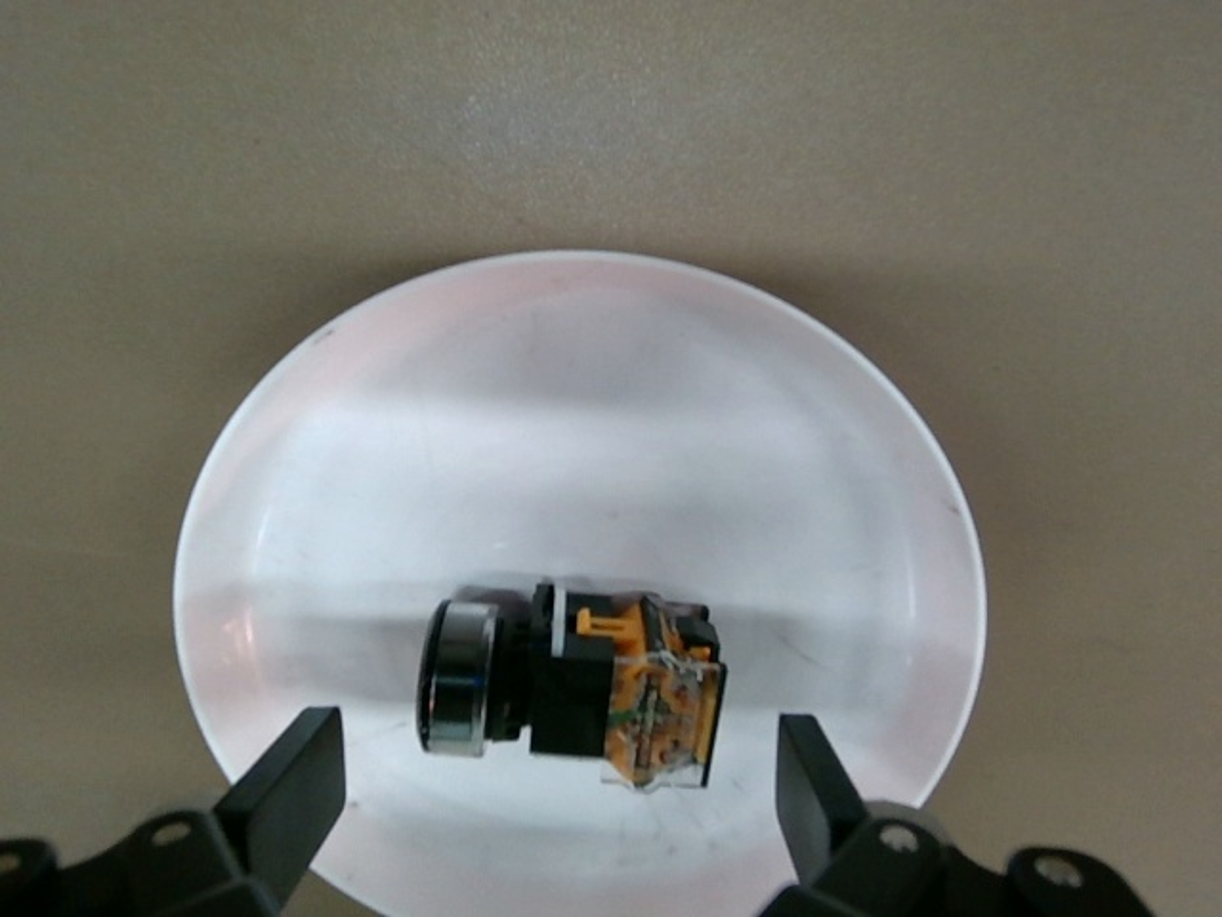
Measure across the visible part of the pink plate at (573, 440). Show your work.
Real size ≈ 17.9 cm
Edge pixels: (174, 584), (984, 584)
Size in the image = 984 - 174 = 810 px
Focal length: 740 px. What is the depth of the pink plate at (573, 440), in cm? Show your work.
Distance from the camera = focal length × real size / size in the image = 740 × 17.9 / 810 = 16.4 cm
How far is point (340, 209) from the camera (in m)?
0.16
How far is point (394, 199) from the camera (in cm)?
15.9
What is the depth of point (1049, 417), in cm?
17.2
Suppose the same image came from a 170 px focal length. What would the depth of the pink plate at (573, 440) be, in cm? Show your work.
Distance from the camera = focal length × real size / size in the image = 170 × 17.9 / 810 = 3.8 cm
